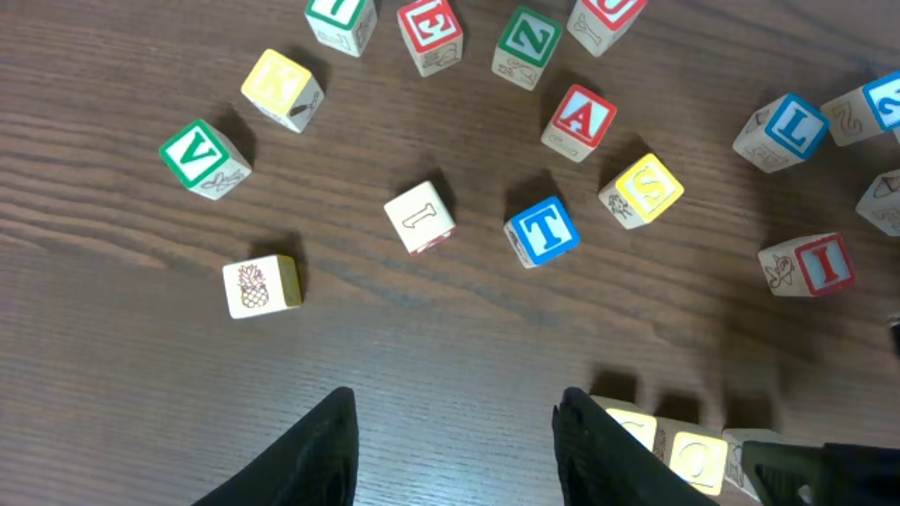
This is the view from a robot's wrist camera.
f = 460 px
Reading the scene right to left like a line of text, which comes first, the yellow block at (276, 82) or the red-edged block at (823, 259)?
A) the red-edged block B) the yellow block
A
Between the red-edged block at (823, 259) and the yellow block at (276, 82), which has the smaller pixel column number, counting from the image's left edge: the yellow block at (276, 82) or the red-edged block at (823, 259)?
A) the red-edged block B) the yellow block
B
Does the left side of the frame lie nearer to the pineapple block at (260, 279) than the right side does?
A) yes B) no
A
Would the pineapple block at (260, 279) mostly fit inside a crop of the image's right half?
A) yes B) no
B
